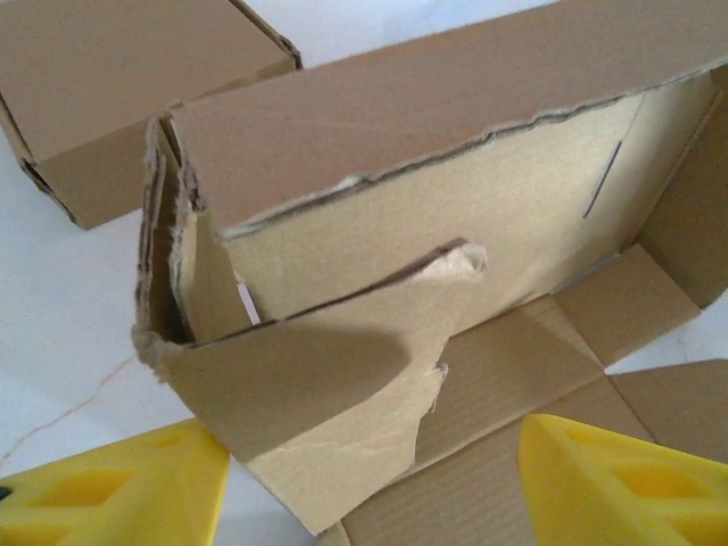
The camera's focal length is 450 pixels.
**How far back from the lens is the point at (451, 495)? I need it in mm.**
188 mm

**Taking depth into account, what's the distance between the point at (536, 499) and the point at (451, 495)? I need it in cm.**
11.4 cm

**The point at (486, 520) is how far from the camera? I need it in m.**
0.183 m

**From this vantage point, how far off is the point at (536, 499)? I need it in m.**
0.085 m

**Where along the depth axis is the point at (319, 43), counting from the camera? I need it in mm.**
351 mm

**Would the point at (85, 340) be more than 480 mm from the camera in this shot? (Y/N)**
N

